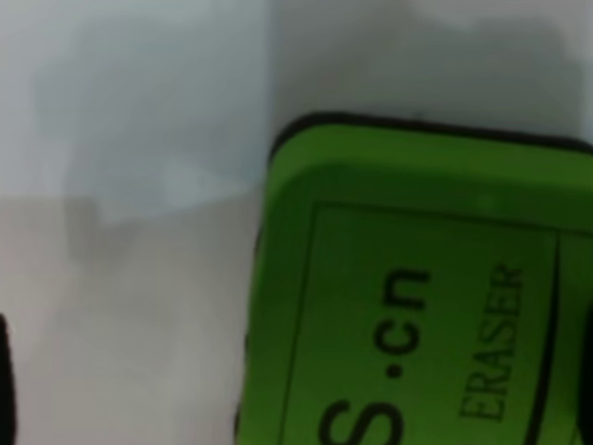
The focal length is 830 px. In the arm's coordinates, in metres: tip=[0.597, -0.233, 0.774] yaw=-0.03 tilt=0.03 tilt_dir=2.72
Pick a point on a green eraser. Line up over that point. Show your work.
Green eraser: at (436, 266)
Spot straight below the gripper: (290, 325)
Error right in the picture ≈ 0.022 m
Error up in the picture ≈ 0.011 m
Picture right, in the arm's axes = (cos(yaw), sin(yaw)) = (cos(-0.03), sin(-0.03)) = (1.000, -0.030)
Picture up, in the arm's axes = (-sin(yaw), cos(yaw)) = (0.030, 1.000)
Move = error right × picture right + error up × picture up = 0.022 × (1.000, -0.030) + 0.011 × (0.030, 1.000) = (0.022, 0.010) m
Goal = tip + move = (0.597, -0.233) + (0.022, 0.010) = (0.619, -0.223) m
Length of the move = √(0.022² + 0.010²) = 0.024 m
Lined up before moving (within 0.02 m)? 0.024 ≥ 0.02, so no
